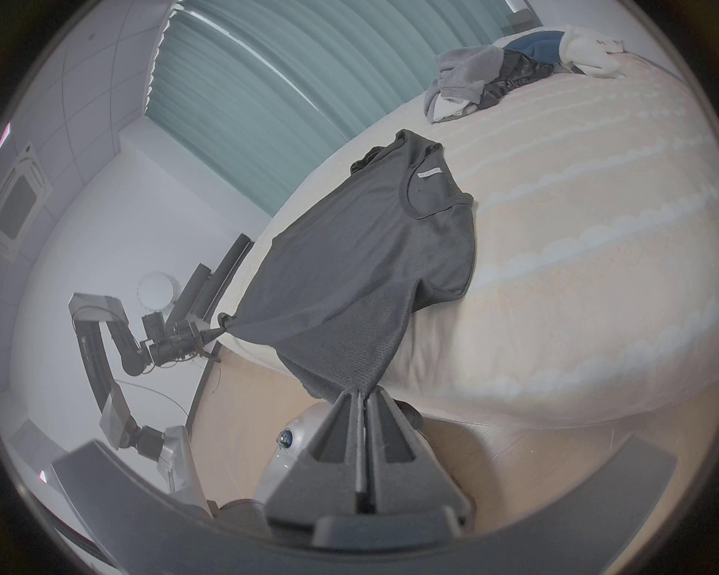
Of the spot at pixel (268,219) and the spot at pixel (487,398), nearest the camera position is the spot at pixel (487,398).
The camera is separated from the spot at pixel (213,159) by 1.752 m.
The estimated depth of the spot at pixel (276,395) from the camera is 0.940 m.
